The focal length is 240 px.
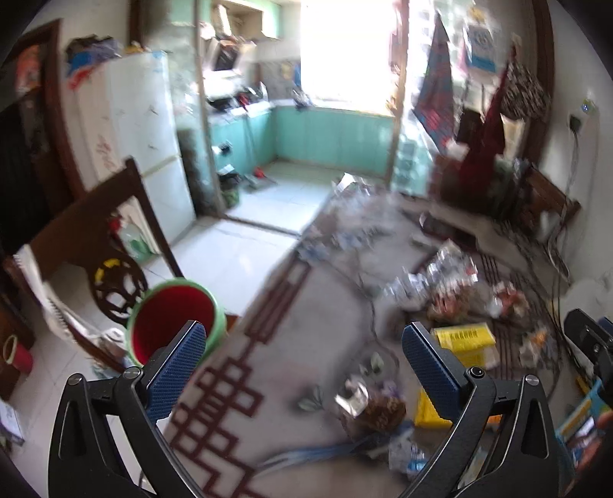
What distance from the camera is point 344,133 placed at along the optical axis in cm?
239.4

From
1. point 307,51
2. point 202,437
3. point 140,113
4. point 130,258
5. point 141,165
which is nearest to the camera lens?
point 202,437

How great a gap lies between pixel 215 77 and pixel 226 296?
2.289m

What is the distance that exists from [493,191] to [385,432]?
1.338 meters

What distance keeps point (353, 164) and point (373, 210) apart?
2.249 m

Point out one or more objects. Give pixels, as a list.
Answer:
- red bin [174, 326]

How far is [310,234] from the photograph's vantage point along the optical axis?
51.8 cm

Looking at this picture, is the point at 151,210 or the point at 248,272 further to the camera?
the point at 248,272

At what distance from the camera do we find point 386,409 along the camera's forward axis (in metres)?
0.223

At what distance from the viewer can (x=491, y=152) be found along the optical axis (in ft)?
2.379

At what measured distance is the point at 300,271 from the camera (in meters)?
0.433

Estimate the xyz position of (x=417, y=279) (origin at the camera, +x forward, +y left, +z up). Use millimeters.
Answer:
(359, -193, -47)

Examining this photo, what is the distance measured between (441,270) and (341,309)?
0.200 metres

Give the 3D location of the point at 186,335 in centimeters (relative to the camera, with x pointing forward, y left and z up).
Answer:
(9.1, 5.2, -3.7)

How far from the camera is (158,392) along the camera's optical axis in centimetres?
6.1

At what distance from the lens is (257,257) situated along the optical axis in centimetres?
154.0

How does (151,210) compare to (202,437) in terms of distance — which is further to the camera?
(151,210)

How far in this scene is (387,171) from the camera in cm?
115.1
